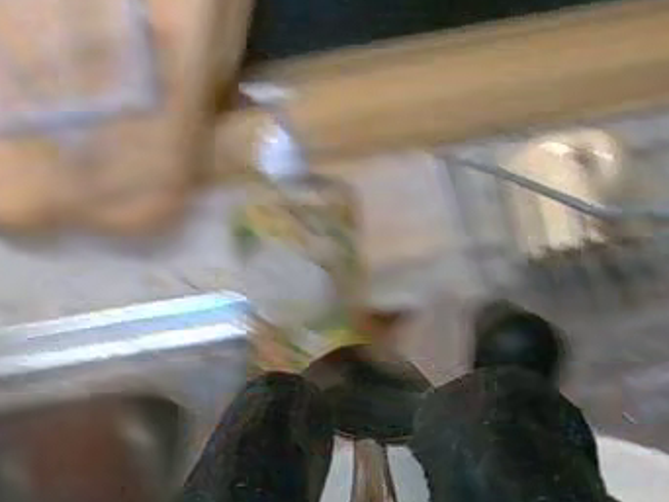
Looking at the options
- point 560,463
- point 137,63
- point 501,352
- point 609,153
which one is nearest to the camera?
point 560,463

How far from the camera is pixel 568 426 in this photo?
83 millimetres

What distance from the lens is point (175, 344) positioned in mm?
577

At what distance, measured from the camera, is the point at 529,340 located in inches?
14.43

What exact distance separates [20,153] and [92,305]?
12.7cm

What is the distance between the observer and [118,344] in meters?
0.584

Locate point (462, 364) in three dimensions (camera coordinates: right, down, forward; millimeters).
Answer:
(72, 65, 446)

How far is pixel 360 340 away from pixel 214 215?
0.174 metres

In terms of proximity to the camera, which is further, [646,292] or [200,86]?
[200,86]

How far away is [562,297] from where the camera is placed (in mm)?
500

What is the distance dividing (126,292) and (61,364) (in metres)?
0.075

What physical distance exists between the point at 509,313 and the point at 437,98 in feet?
0.857

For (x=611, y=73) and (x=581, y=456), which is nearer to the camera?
(x=581, y=456)

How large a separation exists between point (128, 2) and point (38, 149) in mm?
125

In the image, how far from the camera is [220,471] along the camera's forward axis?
0.073 m

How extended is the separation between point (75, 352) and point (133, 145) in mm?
161

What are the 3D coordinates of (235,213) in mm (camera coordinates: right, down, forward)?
(-62, -22, 492)

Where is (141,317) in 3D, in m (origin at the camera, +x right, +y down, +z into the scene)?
(-0.149, 0.052, 0.601)

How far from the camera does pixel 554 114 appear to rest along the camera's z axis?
60.4 cm

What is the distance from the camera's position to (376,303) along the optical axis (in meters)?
0.577

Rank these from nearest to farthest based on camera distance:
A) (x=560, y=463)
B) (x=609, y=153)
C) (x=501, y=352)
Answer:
(x=560, y=463)
(x=501, y=352)
(x=609, y=153)

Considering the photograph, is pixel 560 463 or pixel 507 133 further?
pixel 507 133

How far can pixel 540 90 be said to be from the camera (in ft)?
1.973
